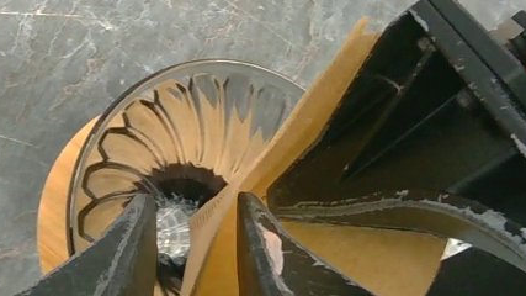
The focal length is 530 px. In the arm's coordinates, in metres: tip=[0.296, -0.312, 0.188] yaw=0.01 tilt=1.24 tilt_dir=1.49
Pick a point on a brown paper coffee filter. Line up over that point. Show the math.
Brown paper coffee filter: pixel (391, 262)
Going straight down, the gripper lands at: (118, 270)
Offset right in the image ≈ 0.063 m
Offset up in the image ≈ -0.014 m
Image right, in the arm's axes = (cos(yaw), sin(yaw)) = (cos(0.01), sin(0.01)) = (1.000, 0.010)
Image up, in the arm's axes = (-sin(yaw), cos(yaw)) = (-0.010, 1.000)
Move = offset right * image right + offset up * image up = 0.063 * (1.000, 0.010) + (-0.014) * (-0.010, 1.000) = (0.063, -0.013) m
Target = tip + move = (0.296, -0.312) + (0.063, -0.013) = (0.359, -0.325) m
Length of the move = sqrt(0.063^2 + (-0.013)^2) = 0.064 m
Already lined up (within 0.02 m)? 0.064 >= 0.02, so no
